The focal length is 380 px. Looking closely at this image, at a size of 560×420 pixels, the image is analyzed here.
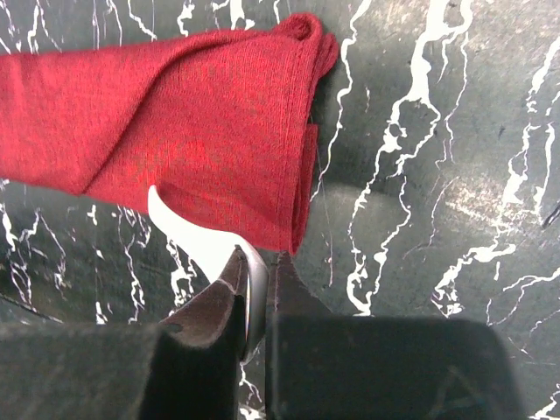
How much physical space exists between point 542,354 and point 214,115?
23.0 centimetres

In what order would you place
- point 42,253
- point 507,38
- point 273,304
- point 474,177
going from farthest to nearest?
point 42,253 → point 474,177 → point 507,38 → point 273,304

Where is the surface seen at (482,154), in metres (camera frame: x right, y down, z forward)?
(0.102, -0.028, 0.190)

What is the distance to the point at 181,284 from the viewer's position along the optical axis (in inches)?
11.34

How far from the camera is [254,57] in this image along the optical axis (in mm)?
174

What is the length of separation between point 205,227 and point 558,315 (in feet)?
0.67

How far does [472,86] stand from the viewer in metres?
0.18

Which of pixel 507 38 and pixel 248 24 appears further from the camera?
pixel 248 24

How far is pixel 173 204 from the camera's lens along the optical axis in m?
0.22

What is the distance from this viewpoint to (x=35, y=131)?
23.7 cm

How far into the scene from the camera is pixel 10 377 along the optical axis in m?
0.03

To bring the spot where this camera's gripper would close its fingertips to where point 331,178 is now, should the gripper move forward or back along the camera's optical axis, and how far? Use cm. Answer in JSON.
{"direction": "forward", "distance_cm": 7.1}

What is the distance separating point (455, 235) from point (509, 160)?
4.8 centimetres

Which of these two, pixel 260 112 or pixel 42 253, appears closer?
pixel 260 112

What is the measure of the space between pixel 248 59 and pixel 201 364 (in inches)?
6.11

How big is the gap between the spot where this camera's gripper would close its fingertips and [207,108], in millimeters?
86

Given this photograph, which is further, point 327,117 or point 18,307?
point 18,307

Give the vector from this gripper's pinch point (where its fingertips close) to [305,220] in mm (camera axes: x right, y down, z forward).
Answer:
(22, -13, 68)

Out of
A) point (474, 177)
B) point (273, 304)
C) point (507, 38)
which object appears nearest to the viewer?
point (273, 304)

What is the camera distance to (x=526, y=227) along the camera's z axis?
0.642 ft

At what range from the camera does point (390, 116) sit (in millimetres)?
197

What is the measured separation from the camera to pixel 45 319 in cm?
36.3

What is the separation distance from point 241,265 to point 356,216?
116mm

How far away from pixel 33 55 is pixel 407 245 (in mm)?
249

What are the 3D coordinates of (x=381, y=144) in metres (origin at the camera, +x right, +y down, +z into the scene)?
(0.054, -0.035, 0.204)

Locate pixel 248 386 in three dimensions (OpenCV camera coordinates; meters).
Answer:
(-0.008, 0.045, 0.095)

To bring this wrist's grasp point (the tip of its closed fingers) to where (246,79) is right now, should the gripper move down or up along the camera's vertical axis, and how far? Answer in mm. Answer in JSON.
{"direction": "up", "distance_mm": 80}
